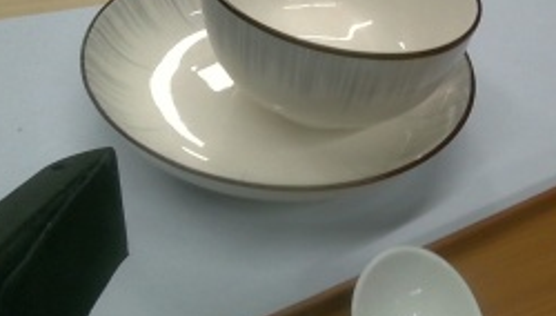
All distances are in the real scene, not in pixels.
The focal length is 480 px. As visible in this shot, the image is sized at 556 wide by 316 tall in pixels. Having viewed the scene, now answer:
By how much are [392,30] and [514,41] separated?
125 millimetres

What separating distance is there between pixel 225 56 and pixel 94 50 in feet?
0.242

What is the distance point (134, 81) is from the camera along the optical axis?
232 millimetres

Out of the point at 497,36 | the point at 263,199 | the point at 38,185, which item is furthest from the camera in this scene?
the point at 497,36

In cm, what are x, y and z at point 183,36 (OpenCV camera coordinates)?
(-5.2, -6.6, 26.3)

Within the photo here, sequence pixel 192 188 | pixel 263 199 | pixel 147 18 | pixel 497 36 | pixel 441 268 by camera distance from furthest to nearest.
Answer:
pixel 497 36, pixel 147 18, pixel 192 188, pixel 263 199, pixel 441 268

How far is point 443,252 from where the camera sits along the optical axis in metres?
0.178

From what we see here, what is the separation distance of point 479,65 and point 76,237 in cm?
26.4

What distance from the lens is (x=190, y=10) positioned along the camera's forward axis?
0.891 feet

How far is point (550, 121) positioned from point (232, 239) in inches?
7.24

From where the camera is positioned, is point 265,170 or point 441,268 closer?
point 441,268

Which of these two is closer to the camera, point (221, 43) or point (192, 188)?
point (221, 43)

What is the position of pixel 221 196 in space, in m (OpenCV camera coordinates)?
(-0.023, 0.016, 0.200)

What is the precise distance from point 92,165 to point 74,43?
0.208 meters

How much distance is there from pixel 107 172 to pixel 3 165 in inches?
5.64

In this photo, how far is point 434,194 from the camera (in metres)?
0.211

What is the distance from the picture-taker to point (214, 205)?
0.197 m

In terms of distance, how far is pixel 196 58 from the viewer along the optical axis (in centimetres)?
25.8

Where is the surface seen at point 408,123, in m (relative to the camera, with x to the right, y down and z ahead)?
(0.059, -0.016, 0.217)

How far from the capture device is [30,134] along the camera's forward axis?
0.709 feet

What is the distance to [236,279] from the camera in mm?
176

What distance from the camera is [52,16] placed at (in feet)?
0.918

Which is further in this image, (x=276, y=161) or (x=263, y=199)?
(x=276, y=161)
